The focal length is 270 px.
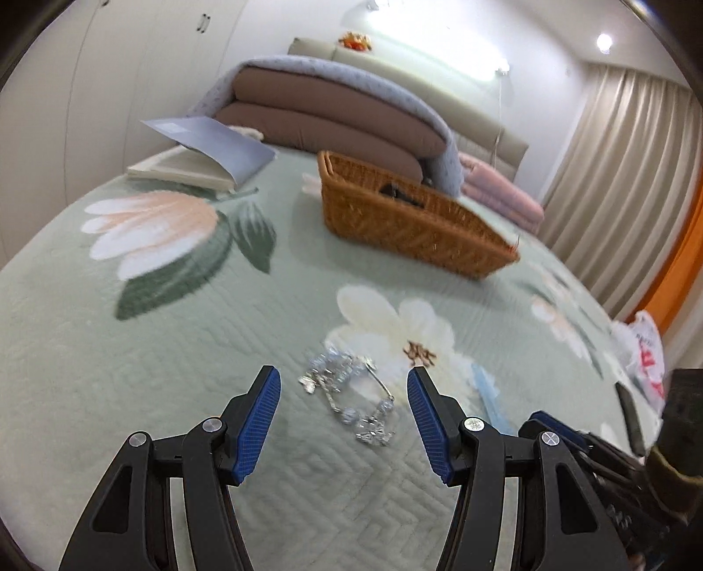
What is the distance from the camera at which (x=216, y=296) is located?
0.169 metres

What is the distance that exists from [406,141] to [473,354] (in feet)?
2.212

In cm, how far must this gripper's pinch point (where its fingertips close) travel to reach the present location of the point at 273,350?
4.9

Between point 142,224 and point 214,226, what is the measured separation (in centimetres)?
7.6

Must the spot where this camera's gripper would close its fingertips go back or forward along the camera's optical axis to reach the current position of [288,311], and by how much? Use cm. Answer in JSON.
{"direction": "forward", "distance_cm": 5.3}

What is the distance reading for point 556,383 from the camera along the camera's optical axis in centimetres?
23.3

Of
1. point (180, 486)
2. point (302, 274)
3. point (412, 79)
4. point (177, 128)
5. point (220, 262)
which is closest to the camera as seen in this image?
point (180, 486)

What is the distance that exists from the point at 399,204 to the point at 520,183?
240.4 cm

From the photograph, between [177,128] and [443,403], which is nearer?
[443,403]

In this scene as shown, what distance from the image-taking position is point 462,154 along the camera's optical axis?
1.383 m

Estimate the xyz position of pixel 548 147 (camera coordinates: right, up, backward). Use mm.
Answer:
(1816, 1370, -1623)

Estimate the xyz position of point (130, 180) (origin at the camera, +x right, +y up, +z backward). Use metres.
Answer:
(-0.294, 0.163, -0.254)

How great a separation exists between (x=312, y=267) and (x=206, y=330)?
0.112m

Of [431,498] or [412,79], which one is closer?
[431,498]

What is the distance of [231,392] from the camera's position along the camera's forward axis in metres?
0.125

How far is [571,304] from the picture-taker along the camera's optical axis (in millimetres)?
545

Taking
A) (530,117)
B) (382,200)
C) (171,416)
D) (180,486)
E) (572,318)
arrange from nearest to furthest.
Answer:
(180,486)
(171,416)
(382,200)
(572,318)
(530,117)

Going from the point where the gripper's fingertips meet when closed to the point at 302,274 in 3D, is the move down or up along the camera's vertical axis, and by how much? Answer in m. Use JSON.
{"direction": "up", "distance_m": 0.056}

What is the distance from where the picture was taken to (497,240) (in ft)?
1.190

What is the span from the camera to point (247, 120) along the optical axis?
55.5cm

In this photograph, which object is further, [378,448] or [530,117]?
[530,117]

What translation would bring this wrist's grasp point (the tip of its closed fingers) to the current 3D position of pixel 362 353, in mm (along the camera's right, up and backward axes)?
(11, -1, -47)

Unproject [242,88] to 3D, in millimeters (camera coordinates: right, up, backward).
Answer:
(-267, 548, -502)

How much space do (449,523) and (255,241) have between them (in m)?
0.258

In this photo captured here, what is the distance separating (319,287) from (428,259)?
0.556 feet

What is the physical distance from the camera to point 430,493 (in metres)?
0.114

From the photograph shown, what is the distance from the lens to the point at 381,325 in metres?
0.206
